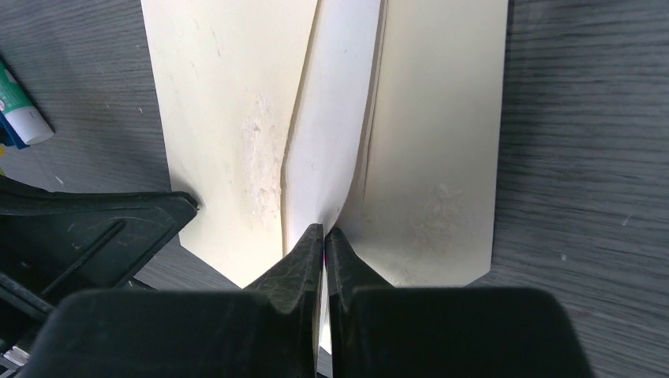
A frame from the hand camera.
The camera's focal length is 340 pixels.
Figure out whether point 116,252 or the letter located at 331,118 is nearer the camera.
Looks like the letter located at 331,118.
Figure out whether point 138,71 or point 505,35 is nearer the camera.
Looks like point 505,35.
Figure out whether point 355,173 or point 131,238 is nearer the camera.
Looks like point 355,173.
